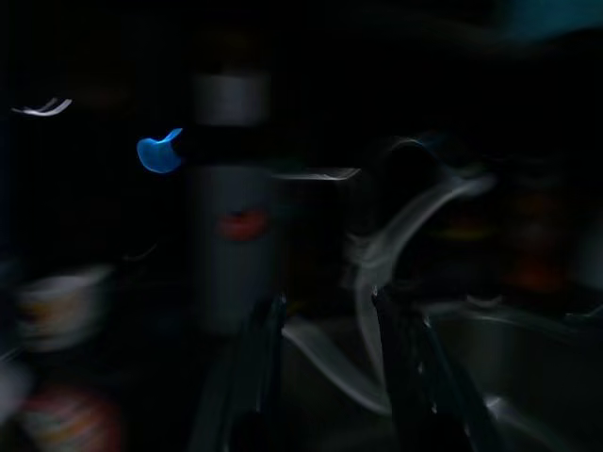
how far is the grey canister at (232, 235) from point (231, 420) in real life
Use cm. Best guess: 49.8 centimetres.
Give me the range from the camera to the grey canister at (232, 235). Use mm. Close to 554 millimetres.
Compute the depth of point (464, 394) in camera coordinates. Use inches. Point (464, 394) sits about 2.8 inches away.
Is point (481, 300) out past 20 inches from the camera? yes
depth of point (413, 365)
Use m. 0.078 metres or so.
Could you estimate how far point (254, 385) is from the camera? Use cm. It's 7.1 centimetres away.
